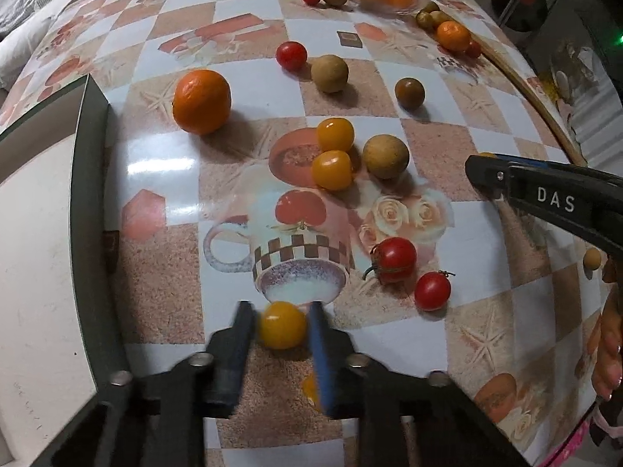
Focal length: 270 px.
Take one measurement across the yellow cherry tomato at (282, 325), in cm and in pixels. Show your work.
Physical span ≈ 2.2 cm
Endpoints: (282, 301), (282, 349)
Span in the image = 349 − 301 = 48 px
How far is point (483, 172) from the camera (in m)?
0.128
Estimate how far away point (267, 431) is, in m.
0.113
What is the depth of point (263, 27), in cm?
17.9
